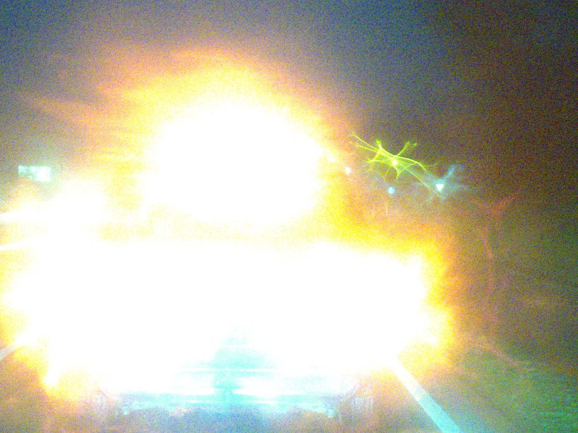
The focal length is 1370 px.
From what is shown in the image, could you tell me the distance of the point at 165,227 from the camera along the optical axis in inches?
283

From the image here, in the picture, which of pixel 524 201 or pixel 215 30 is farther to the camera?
pixel 524 201

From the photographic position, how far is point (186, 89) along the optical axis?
7.16 metres

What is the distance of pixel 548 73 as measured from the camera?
41.2 metres

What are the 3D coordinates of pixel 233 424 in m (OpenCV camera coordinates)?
(-0.29, 1.08, 7.19)

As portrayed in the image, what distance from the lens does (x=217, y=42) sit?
7.18 m

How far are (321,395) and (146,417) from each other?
112 centimetres

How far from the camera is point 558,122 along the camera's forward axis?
40.8 metres

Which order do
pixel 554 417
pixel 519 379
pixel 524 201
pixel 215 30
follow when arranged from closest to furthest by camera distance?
pixel 215 30, pixel 554 417, pixel 519 379, pixel 524 201

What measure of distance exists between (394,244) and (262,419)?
1.16 meters

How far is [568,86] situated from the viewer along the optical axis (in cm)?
3821

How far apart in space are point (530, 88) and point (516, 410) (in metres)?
35.8

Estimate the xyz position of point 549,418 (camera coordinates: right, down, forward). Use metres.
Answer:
(1.66, 1.29, 8.79)

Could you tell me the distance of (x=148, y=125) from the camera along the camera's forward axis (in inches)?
281

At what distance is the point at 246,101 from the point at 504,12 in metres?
36.2

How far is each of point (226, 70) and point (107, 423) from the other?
198 centimetres

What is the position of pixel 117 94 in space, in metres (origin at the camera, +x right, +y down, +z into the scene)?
(-0.90, -0.64, 7.19)

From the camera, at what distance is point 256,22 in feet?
24.1

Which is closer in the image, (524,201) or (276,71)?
(276,71)

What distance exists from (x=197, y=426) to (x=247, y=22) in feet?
6.91

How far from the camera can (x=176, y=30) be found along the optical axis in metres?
7.15

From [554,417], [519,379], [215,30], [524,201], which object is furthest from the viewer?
[524,201]
